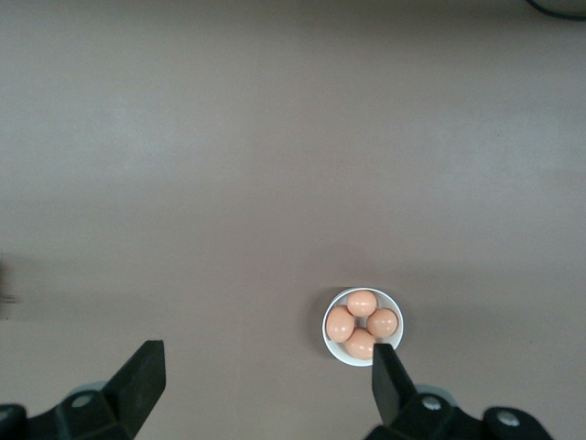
the orange-brown egg near (341, 321) camera depth	0.514m
the topmost egg near (361, 300)_width	0.044m
estimated width of the orange-brown egg near (341, 321)	0.040m
the bowl near (385, 302) distance to camera	0.531m
depth to the topmost egg near (361, 300)	0.512m
